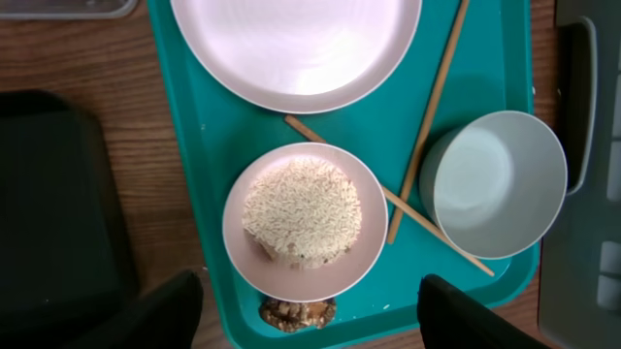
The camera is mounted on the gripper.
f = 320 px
In photo terms, if a rope tied to the white bowl located at 492,184 is pulled leftwards, does the white bowl located at 492,184 move toward the centre or away from the centre? toward the centre
For someone standing behind the camera and looking the same way, is the white bowl located at 492,184 to their right or left? right
